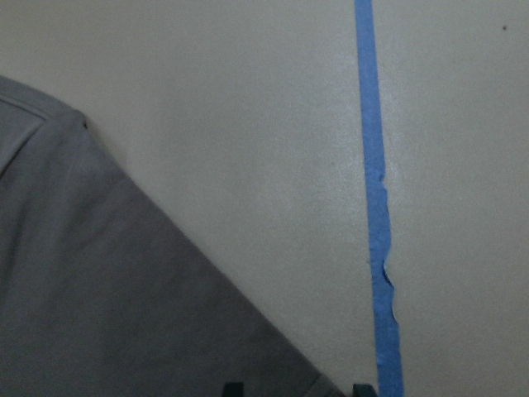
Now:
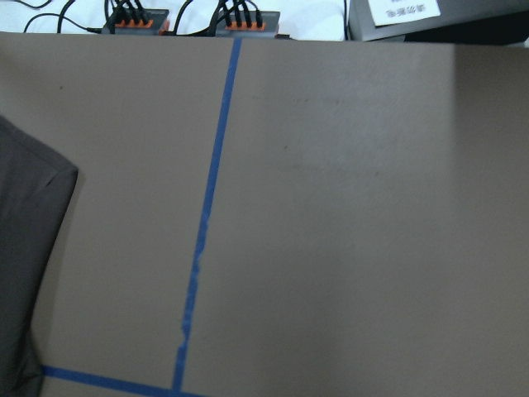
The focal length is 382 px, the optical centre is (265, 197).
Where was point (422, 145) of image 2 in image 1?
out of view
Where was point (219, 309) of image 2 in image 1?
[470, 382]
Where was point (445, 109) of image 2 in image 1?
out of view
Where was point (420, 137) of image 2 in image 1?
out of view
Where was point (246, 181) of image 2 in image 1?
[442, 97]
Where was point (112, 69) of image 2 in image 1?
out of view
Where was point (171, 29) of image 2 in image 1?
out of view
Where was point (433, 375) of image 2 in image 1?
out of view
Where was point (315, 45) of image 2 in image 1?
out of view
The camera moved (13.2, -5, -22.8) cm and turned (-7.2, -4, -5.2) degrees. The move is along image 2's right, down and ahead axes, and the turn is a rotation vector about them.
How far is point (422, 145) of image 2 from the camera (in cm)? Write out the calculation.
Same point in image 1: out of view, so can't triangulate
Estimated depth ≈ 39.8 cm
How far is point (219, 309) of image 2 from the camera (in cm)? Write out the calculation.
Same point in image 1: (470, 382)
Lens distortion: small
Without the rotation = (470, 382) rotated by (7.2, 4, 5.2) degrees = (478, 350)
Disparity in x = 478 − 219 = 259 px
Pixels from centre = 478 − 265 = 213 px
Depth = (focal length × move right − pixels from centre × move ahead) ÷ disparity = (382 × 13.2 − 213 × (-22.8)) ÷ 259 = (5042.4 − (-4856.4)) ÷ 259 = 9898.8 ÷ 259 = 38.2 cm
